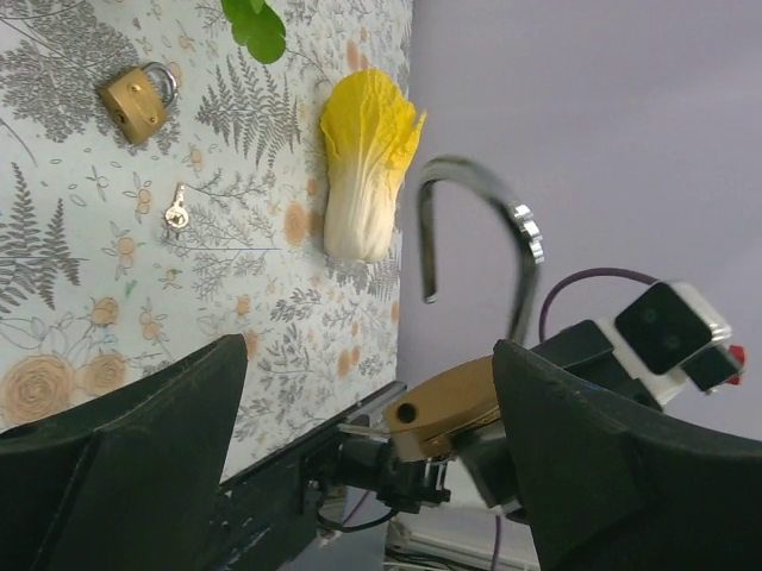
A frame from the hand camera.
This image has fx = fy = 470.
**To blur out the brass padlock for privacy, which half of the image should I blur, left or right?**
left

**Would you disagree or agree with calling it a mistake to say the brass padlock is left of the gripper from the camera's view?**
disagree

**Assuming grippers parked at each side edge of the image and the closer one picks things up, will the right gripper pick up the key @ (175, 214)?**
no

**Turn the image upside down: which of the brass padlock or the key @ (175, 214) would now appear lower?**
the brass padlock

